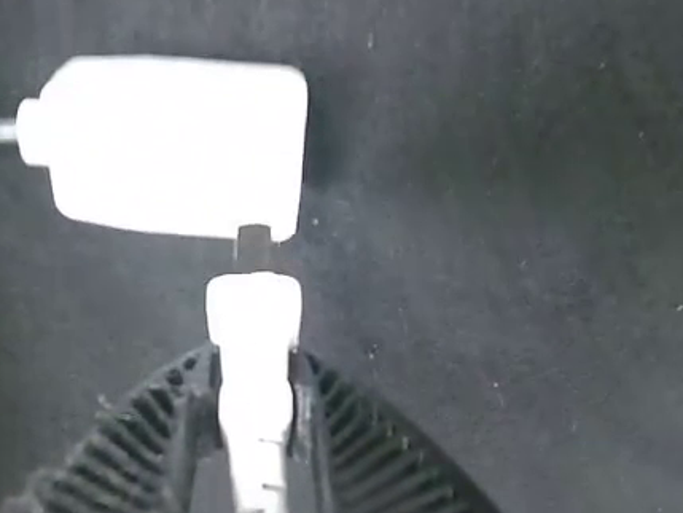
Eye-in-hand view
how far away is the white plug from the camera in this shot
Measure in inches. 4.8 in
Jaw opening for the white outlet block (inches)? 1.4 in
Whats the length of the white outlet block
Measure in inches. 2.3 in
